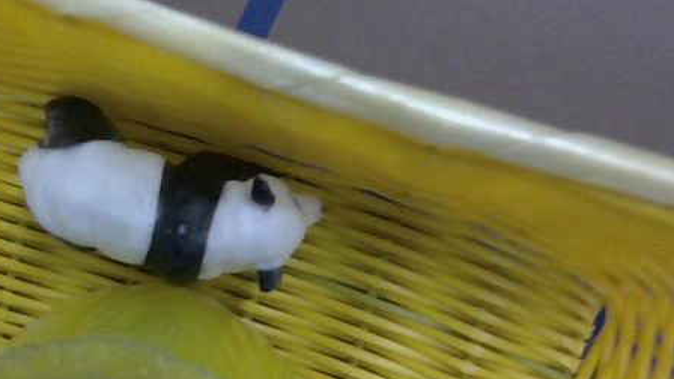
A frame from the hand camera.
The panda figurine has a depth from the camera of 17.6cm.
